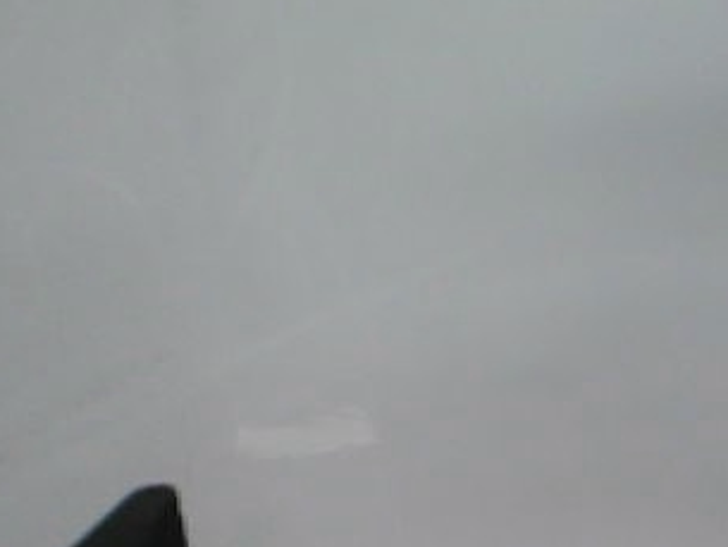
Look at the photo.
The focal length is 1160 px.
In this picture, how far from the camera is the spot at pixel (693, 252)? 28.5 cm
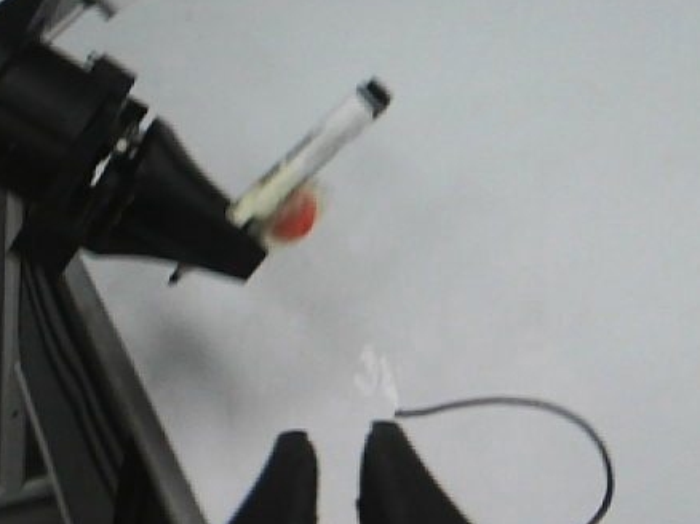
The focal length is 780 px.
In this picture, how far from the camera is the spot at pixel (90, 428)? 69.5 cm
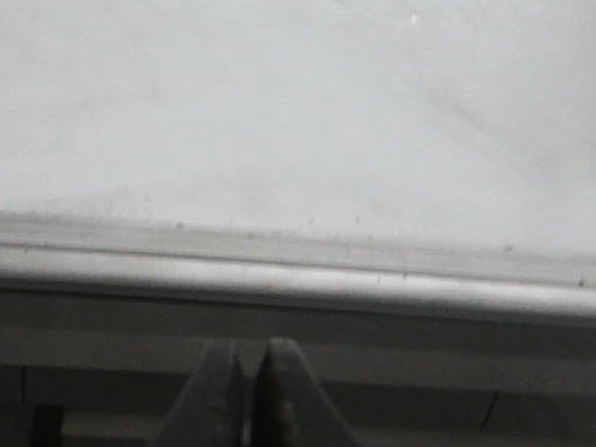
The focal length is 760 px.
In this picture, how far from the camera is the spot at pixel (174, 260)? 22.3 cm
